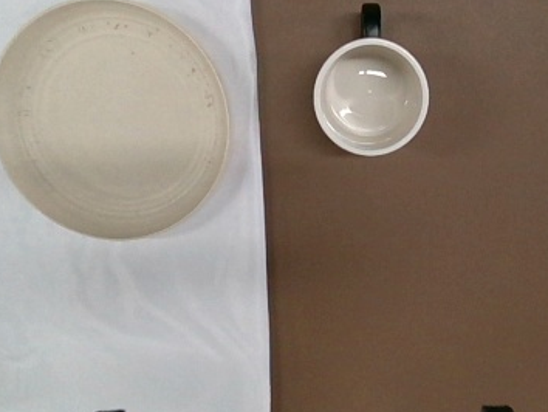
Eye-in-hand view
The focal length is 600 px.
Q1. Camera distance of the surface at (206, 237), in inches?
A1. 24.2

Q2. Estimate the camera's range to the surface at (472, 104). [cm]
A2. 55.7

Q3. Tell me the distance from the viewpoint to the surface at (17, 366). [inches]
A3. 26.6

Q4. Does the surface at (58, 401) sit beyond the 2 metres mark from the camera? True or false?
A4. False

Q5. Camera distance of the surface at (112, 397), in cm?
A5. 66.9

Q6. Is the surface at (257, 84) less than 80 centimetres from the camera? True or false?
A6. True

